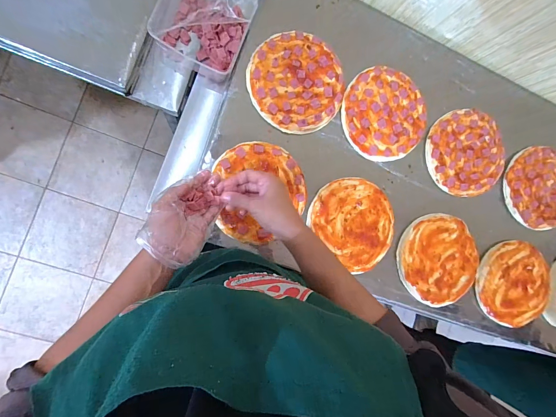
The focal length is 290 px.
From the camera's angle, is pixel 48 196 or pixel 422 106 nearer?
pixel 422 106

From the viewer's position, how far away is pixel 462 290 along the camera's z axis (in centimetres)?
67.9

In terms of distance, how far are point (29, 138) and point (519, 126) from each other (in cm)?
170.6

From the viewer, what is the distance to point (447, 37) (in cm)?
67.2

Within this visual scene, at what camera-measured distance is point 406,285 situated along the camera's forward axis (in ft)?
2.14

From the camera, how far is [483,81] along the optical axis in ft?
2.35

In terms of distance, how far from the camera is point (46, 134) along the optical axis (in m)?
1.16

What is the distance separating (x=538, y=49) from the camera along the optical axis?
0.63 m

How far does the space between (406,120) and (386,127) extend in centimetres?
5.1

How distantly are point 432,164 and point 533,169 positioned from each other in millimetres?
259

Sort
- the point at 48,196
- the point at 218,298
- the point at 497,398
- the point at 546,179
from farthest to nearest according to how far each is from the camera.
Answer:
the point at 48,196
the point at 497,398
the point at 546,179
the point at 218,298

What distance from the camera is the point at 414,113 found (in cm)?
65.6

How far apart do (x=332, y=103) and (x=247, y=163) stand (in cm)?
21.8

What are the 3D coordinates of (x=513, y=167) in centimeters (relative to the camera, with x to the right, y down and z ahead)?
(56.5, -9.9, 71.9)

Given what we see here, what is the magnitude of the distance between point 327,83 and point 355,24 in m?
0.17

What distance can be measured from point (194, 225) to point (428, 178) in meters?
0.54

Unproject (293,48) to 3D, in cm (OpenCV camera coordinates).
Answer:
(3.1, -32.4, 58.7)

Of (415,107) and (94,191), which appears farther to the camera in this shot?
(94,191)

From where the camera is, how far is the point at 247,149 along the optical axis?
0.56 meters

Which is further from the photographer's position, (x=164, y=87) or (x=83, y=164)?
(x=83, y=164)

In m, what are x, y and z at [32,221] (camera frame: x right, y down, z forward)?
(-1.021, 0.056, 1.135)

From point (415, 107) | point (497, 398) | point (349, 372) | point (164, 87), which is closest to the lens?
point (349, 372)

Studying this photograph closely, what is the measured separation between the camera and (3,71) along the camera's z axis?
3.712 ft
